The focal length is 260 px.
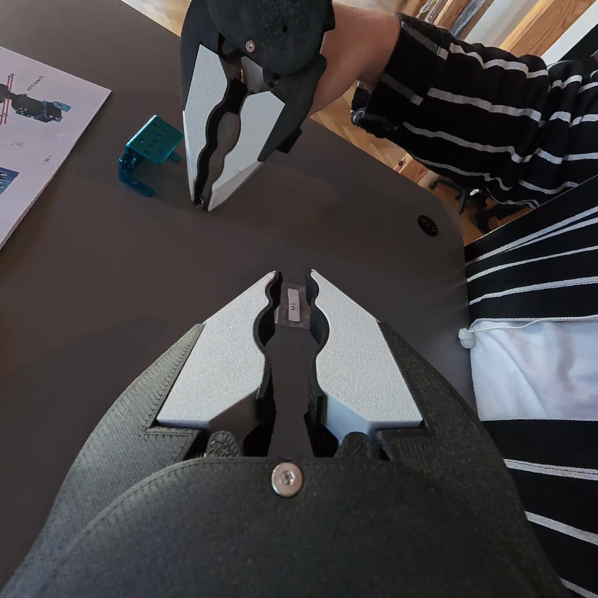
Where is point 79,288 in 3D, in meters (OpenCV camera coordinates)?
(-0.142, -0.007, 0.167)

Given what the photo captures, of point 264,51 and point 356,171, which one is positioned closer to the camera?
point 264,51

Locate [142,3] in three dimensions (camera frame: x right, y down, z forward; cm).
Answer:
(-121.7, -229.8, 199.3)

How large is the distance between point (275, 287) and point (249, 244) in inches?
4.77

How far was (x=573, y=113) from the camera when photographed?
25.3cm

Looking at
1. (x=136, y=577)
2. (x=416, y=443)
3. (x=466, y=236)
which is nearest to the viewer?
(x=136, y=577)

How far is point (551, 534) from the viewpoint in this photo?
0.603ft

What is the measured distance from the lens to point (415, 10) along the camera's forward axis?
4.261m

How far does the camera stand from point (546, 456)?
19.8cm

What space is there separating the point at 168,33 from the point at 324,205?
11.04 inches

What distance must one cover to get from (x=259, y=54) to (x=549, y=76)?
0.904 ft

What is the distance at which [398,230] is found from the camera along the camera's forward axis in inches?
12.85

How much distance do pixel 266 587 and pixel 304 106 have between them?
0.217 m

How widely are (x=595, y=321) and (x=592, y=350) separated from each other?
2.4 cm

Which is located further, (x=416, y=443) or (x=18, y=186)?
(x=18, y=186)

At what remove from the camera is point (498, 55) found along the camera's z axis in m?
0.233

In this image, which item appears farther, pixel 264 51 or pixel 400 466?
pixel 264 51

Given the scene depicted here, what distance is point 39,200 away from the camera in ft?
0.584

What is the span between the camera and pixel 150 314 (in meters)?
0.177

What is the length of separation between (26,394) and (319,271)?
8.43 inches

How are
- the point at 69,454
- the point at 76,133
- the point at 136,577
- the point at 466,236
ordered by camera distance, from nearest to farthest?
the point at 136,577, the point at 69,454, the point at 76,133, the point at 466,236

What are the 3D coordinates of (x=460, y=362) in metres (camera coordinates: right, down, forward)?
(0.168, 0.066, 0.277)

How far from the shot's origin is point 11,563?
0.115 m
